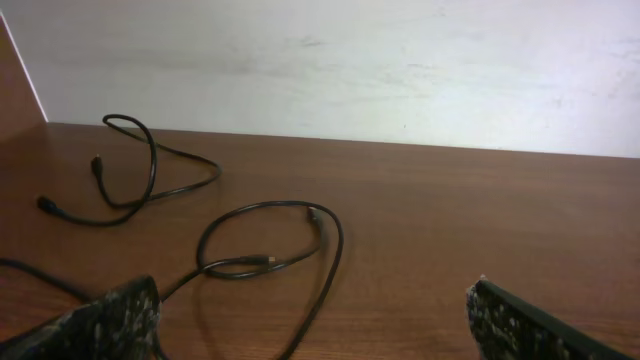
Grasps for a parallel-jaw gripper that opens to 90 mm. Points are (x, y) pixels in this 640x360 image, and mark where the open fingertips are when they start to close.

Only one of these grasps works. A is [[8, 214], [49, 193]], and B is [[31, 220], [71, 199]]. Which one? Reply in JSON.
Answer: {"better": "B", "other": "misses"}

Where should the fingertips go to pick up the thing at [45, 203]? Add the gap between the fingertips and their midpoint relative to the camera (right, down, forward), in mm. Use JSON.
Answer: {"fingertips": [[39, 216], [64, 202]], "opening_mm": 31, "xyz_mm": [-326, 35, 390]}

